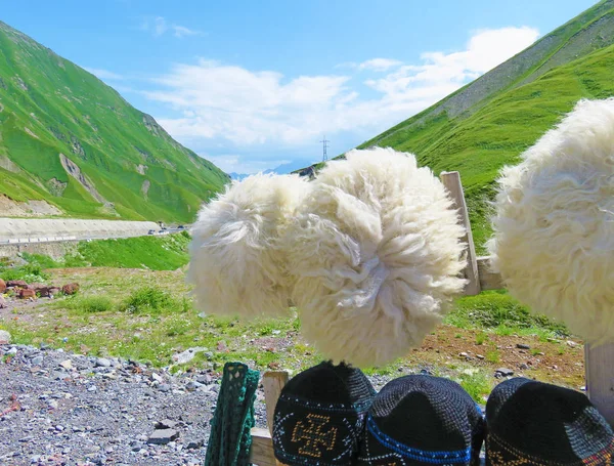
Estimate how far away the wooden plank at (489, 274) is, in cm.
128.3
